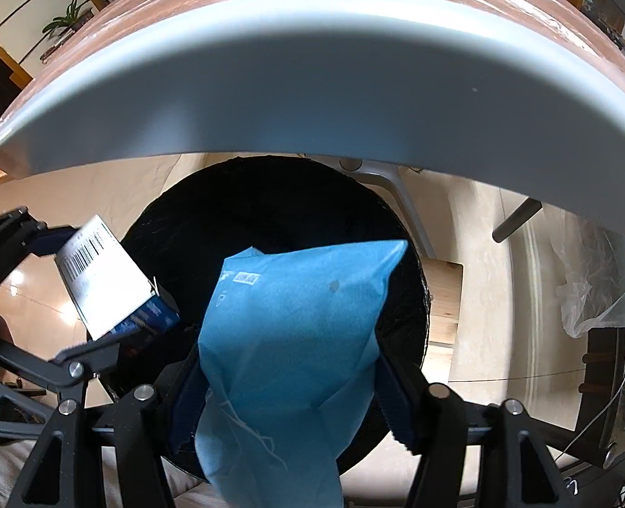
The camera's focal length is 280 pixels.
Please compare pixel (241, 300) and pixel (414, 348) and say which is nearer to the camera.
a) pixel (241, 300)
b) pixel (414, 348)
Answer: a)
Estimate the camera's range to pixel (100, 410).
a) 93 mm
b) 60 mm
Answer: b)
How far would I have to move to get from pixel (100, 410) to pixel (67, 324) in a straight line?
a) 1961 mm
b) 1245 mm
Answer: b)
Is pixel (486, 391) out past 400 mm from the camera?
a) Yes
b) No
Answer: a)
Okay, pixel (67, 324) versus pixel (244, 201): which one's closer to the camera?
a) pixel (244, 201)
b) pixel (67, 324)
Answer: a)
